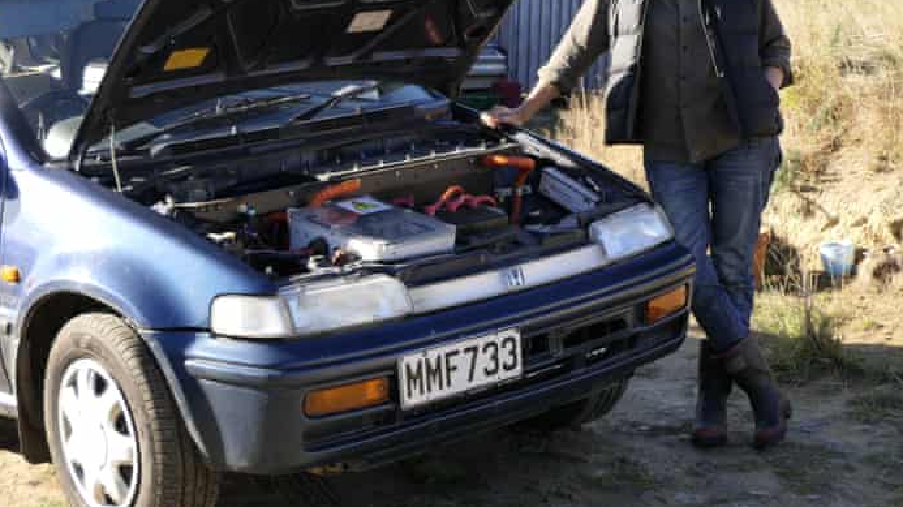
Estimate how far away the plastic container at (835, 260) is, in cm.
671.1
